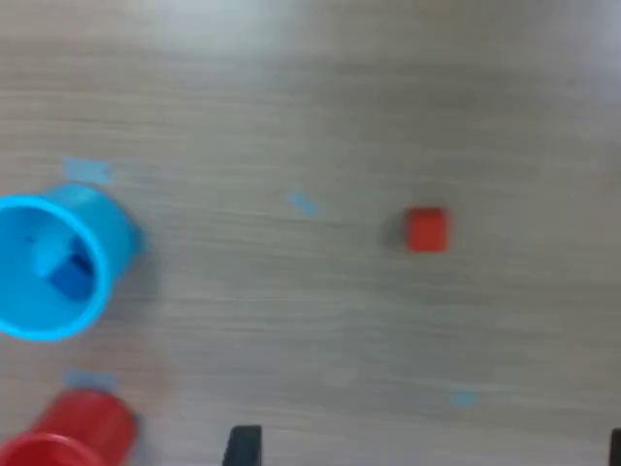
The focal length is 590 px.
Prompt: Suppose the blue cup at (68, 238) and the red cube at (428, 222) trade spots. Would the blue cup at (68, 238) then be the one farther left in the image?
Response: no

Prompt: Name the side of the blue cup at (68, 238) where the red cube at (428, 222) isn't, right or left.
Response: left

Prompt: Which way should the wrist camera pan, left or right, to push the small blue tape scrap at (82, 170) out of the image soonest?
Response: right

